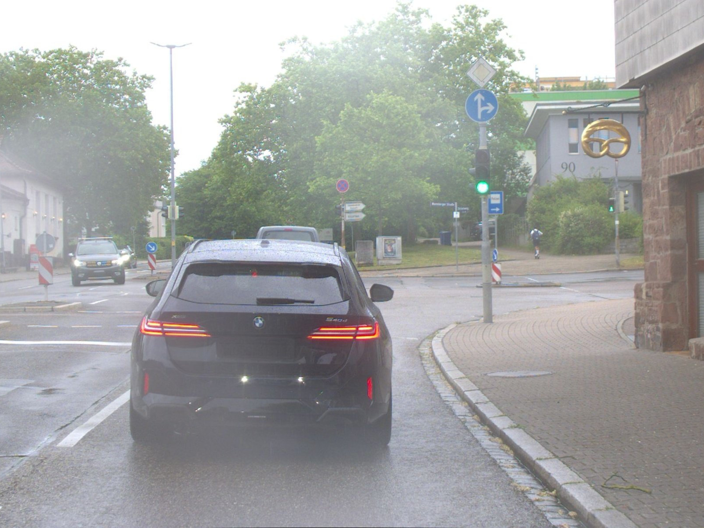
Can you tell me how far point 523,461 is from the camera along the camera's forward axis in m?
10.4

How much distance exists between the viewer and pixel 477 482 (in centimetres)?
980

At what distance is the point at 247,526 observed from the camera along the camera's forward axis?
805 centimetres

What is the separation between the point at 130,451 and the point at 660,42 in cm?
972

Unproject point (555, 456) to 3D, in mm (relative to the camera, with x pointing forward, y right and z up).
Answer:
(10370, 1393, -1314)

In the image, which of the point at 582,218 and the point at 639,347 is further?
the point at 582,218

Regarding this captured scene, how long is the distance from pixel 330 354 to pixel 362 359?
0.70 ft

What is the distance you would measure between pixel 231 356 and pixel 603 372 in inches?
266

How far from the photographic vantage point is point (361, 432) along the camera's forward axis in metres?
9.90

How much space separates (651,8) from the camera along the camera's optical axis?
1783 cm

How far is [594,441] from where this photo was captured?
10952 mm

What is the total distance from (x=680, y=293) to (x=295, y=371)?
879cm

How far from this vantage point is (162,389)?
9938 millimetres

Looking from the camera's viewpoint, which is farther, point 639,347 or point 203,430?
point 639,347

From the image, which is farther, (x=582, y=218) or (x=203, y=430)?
(x=582, y=218)

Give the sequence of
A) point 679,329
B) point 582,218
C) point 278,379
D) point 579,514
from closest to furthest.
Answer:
point 579,514, point 278,379, point 679,329, point 582,218

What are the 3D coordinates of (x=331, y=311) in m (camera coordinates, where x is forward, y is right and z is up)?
(9.94, -0.14, -0.31)

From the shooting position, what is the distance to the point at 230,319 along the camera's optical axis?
9887mm

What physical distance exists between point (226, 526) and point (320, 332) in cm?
216

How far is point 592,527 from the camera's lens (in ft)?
26.9

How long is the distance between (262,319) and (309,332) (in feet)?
1.07

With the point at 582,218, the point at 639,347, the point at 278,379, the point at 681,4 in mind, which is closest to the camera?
the point at 278,379

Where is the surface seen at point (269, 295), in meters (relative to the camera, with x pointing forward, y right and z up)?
(9.98, -0.55, -0.21)
